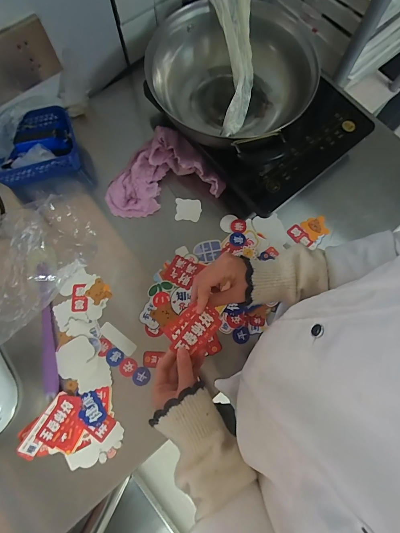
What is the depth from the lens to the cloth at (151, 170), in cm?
56.5
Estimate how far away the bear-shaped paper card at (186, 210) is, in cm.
57.3
